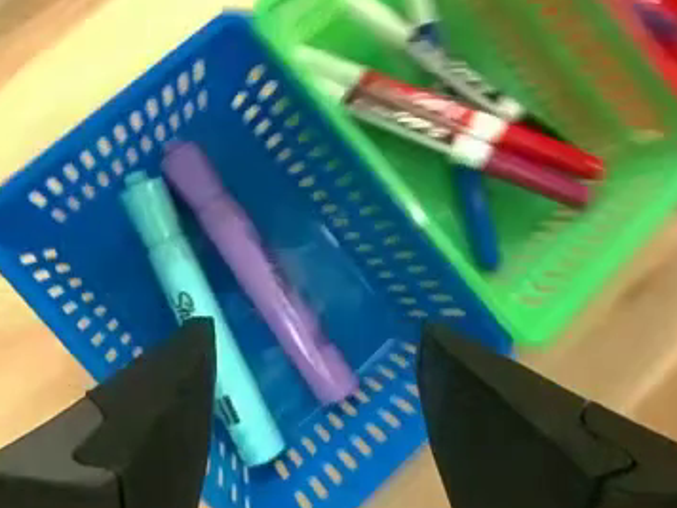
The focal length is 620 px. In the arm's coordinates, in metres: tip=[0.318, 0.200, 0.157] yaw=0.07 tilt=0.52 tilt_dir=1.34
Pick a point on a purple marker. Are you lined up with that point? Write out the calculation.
Purple marker: pixel (259, 269)
Going straight down, the gripper lands at: (238, 343)
Gap right in the image ≈ 0.005 m
Gap up in the image ≈ 0.029 m
Image right, in the arm's axes = (cos(yaw), sin(yaw)) = (cos(0.07), sin(0.07)) = (0.998, 0.070)
Image up, in the arm's axes = (-sin(yaw), cos(yaw)) = (-0.070, 0.998)
Move = gap right · image right + gap up · image up = 0.005 · (0.998, 0.070) + 0.029 · (-0.070, 0.998) = (0.003, 0.029) m
Target = tip + move = (0.318, 0.200) + (0.003, 0.029) = (0.321, 0.229) m
Distance to move = √(0.003² + 0.029²) = 0.029 m
Lined up (within 0.02 m)? 0.029 ≥ 0.02, so no
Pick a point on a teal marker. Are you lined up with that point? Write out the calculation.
Teal marker: pixel (191, 295)
Going straight down, the gripper lands at: (238, 343)
Gap right in the image ≈ -0.021 m
Gap up in the image ≈ 0.017 m
Image right, in the arm's axes = (cos(yaw), sin(yaw)) = (cos(0.07), sin(0.07)) = (0.998, 0.070)
Image up, in the arm's axes = (-sin(yaw), cos(yaw)) = (-0.070, 0.998)
Move = gap right · image right + gap up · image up = -0.021 · (0.998, 0.070) + 0.017 · (-0.070, 0.998) = (-0.022, 0.015) m
Target = tip + move = (0.318, 0.200) + (-0.022, 0.015) = (0.296, 0.215) m
Distance to move = √((-0.022)² + 0.015²) = 0.027 m
Lined up (within 0.02 m)? 0.027 ≥ 0.02, so no
